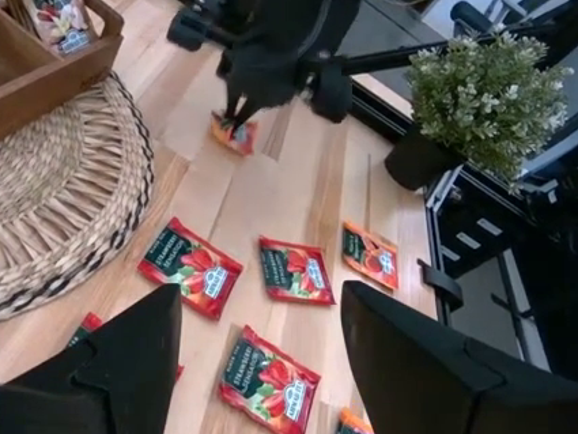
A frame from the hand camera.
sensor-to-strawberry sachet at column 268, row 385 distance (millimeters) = 331
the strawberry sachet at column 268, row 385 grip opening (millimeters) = 74
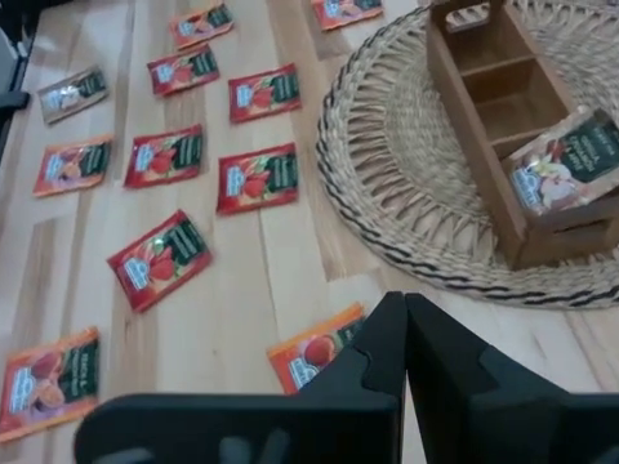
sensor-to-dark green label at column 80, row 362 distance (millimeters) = 320
